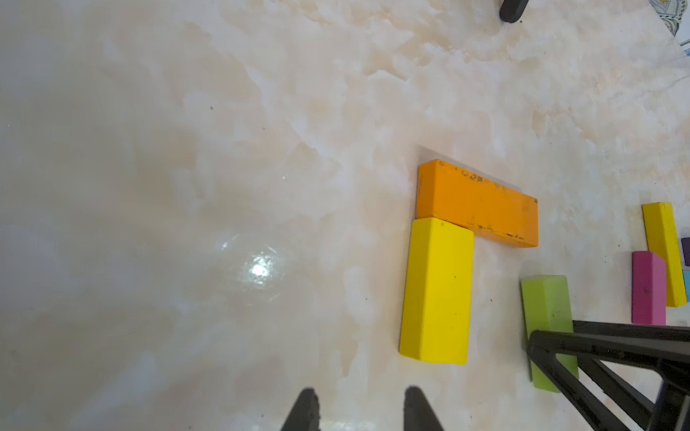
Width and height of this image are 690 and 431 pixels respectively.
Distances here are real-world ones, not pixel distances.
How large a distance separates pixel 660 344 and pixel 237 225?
19.1cm

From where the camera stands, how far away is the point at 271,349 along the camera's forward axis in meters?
0.132

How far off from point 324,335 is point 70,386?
3.15 inches

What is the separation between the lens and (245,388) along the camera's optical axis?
126 mm

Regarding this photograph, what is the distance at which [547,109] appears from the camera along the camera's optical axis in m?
0.253

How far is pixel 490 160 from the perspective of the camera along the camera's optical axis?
8.30 inches

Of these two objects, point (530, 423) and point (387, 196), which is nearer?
point (387, 196)

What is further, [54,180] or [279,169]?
[279,169]

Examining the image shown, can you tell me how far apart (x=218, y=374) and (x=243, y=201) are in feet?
0.187

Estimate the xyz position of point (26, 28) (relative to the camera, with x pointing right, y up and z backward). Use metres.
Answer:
(-0.094, 0.052, -0.108)

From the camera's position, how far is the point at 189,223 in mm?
123

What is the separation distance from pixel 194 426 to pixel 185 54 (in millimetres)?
120

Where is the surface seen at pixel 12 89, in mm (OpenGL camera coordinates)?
(-95, 34, -105)

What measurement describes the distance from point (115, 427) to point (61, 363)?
0.023 meters

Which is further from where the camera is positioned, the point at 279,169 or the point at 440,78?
the point at 440,78

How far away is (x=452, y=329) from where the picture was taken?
15.7 centimetres

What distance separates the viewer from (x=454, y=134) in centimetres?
19.7

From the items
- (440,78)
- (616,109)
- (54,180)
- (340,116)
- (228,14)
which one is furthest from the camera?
(616,109)

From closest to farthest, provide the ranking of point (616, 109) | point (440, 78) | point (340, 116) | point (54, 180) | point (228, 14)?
1. point (54, 180)
2. point (228, 14)
3. point (340, 116)
4. point (440, 78)
5. point (616, 109)

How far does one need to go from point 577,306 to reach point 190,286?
0.832 ft

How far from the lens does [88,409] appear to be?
10.4 centimetres

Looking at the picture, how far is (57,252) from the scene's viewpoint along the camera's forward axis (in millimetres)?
105

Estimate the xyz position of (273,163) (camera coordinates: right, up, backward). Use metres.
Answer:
(-0.028, 0.019, -0.140)
